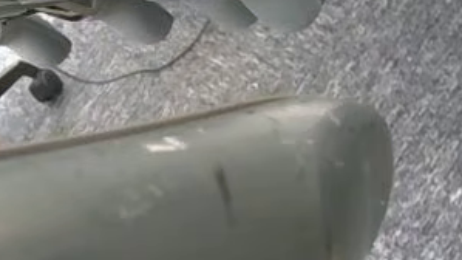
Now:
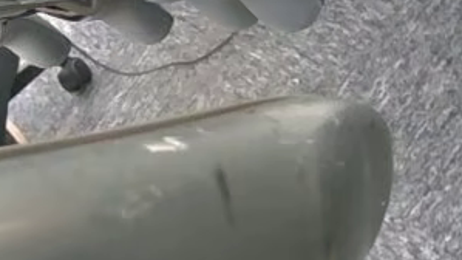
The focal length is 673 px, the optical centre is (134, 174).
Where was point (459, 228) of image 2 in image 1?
[408, 222]
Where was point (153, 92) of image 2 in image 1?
[121, 100]
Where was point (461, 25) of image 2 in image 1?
[406, 27]
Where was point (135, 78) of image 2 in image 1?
[103, 86]
